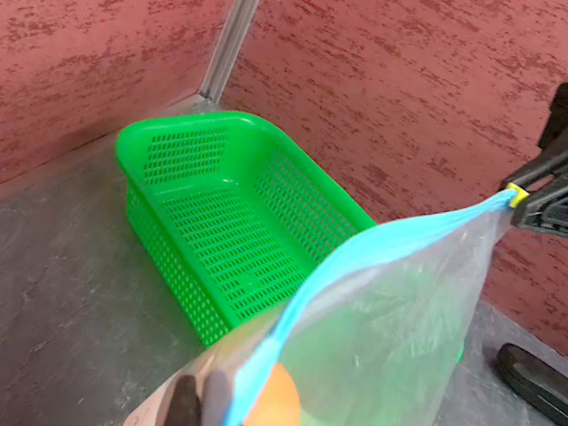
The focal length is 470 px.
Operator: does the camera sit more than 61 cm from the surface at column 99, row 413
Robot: No.
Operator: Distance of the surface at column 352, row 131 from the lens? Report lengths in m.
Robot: 0.837 m from the camera.
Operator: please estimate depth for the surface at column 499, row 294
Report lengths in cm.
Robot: It's roughly 86.0 cm from the lens.
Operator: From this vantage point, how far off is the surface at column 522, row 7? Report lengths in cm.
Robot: About 67.1 cm from the camera.
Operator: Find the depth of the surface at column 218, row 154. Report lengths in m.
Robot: Looks like 0.655 m.
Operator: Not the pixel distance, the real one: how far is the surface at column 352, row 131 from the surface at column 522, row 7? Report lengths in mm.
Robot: 293 mm
